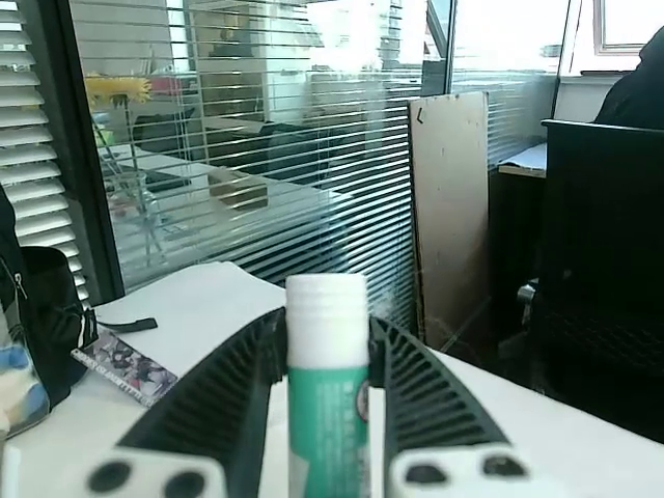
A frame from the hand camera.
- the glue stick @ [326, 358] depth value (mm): 119
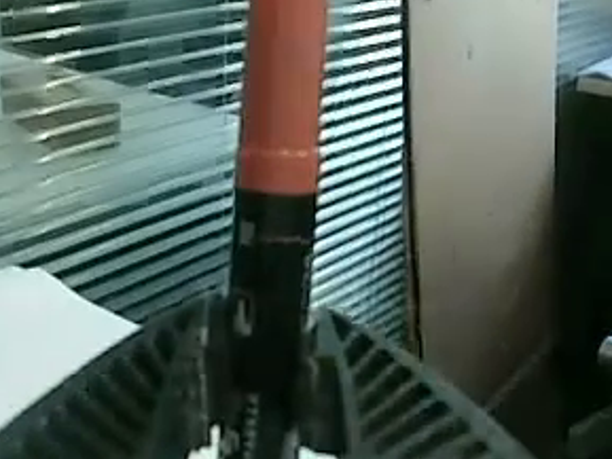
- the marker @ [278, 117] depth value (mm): 121
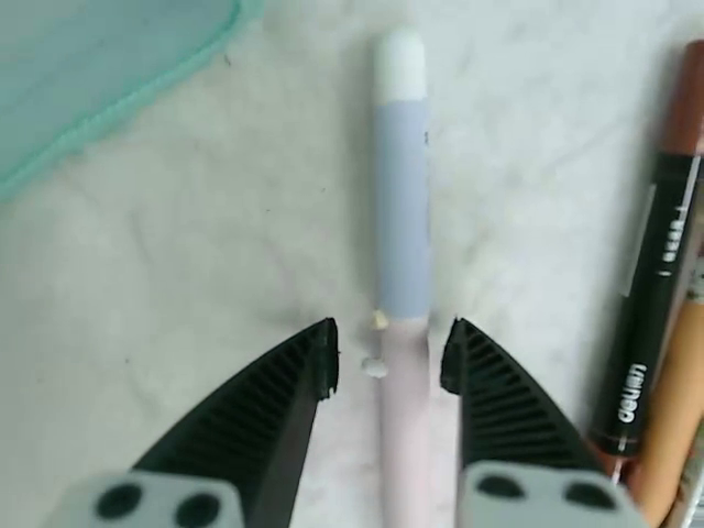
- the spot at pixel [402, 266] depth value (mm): 131
